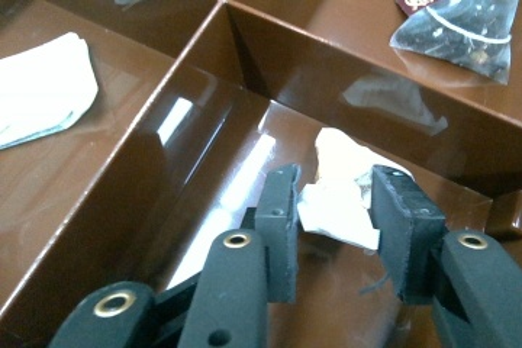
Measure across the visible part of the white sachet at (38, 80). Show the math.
Real size ≈ 3.7 cm
Edges: (29, 51), (56, 133)
Size in pixels = √((56 - 29)² + (133 - 51)²) = 86 px
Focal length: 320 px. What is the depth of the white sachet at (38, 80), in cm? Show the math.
Distance = focal length × real size / size in pixels = 320 × 3.7 / 86 = 13.8 cm
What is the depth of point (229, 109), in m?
0.133
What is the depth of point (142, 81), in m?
0.138
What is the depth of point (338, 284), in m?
0.119
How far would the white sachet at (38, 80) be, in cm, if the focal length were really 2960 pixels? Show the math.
Distance = focal length × real size / size in pixels = 2960 × 3.7 / 86 = 127.3 cm
